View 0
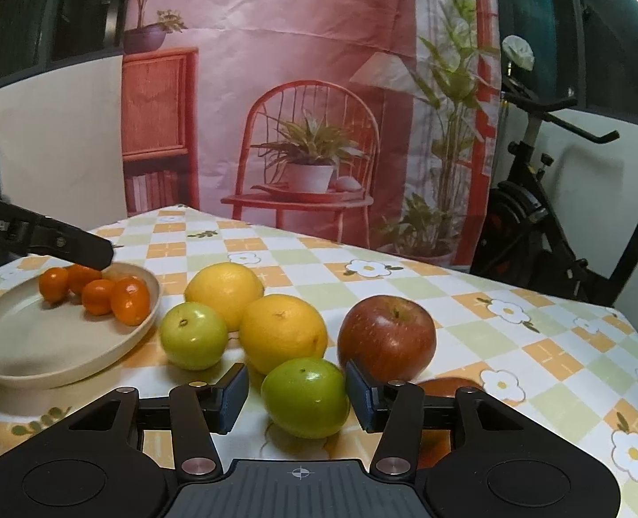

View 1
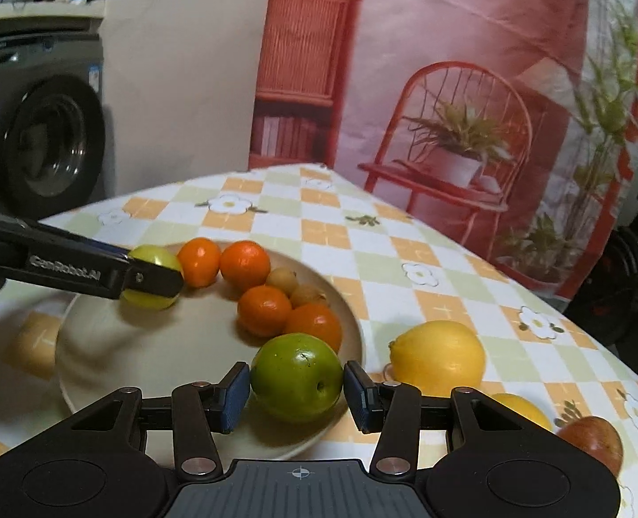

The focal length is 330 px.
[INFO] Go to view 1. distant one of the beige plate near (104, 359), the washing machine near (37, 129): the washing machine
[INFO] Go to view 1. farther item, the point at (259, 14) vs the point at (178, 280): the point at (259, 14)
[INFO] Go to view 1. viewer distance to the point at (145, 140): 1033 mm
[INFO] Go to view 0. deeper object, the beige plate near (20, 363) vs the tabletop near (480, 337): the tabletop
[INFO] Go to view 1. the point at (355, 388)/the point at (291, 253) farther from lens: the point at (291, 253)
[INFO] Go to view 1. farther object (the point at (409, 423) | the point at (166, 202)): the point at (166, 202)
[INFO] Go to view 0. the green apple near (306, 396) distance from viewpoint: 131 mm
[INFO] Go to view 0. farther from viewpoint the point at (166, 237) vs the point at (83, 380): the point at (166, 237)
